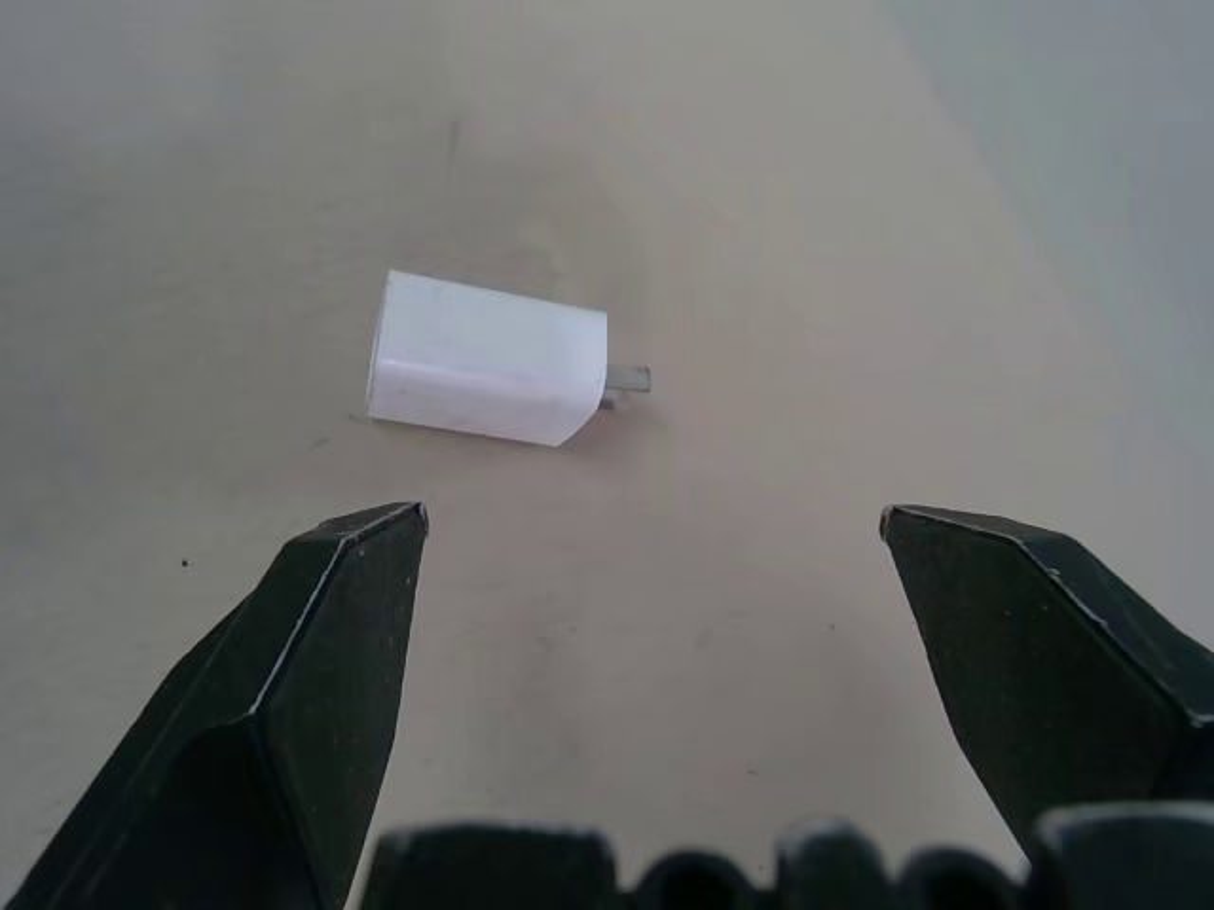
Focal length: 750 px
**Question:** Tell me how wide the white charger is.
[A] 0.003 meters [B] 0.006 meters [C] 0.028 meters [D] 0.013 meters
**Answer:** C

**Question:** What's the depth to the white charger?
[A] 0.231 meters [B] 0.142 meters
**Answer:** B

